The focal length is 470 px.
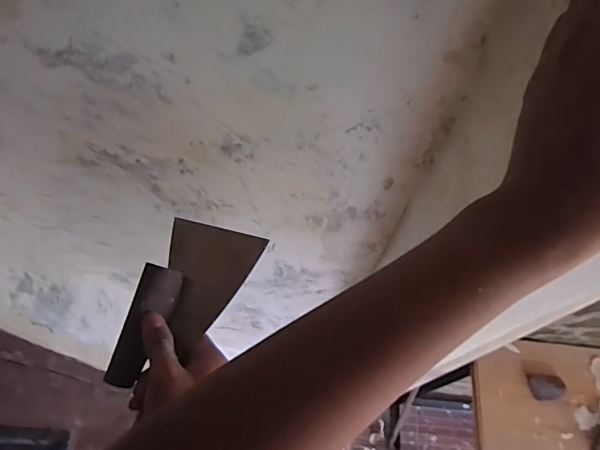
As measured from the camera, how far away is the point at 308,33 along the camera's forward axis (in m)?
0.418

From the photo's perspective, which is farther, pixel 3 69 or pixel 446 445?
pixel 446 445

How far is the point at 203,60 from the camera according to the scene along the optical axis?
0.454m

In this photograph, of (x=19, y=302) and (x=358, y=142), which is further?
(x=19, y=302)

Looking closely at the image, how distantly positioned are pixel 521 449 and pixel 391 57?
1.049 meters

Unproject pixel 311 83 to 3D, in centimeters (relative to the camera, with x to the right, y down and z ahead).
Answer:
(1.1, -14.1, 47.1)

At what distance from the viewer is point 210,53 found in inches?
17.54

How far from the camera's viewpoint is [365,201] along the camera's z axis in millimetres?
698

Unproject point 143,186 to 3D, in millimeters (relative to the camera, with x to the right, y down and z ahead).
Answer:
(-232, -57, 691)

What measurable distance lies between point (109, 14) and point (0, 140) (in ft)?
1.052

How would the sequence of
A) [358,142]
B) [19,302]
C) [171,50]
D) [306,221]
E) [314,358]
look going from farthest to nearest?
1. [19,302]
2. [306,221]
3. [358,142]
4. [171,50]
5. [314,358]

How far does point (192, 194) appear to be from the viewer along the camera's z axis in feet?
2.313

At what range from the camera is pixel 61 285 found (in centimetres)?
104.3

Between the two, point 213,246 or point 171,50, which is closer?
point 213,246

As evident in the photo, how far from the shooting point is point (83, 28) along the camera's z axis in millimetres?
420

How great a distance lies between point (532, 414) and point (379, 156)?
0.896 m

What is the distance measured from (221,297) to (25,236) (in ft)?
2.043

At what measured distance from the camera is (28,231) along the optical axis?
836 mm

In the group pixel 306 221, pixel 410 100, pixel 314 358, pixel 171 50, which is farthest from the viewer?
pixel 306 221

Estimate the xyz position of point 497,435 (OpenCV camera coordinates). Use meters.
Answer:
(0.456, 0.488, 1.133)

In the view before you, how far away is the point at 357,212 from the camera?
2.363ft

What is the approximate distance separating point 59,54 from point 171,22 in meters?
0.130

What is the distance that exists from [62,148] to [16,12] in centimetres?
23.8
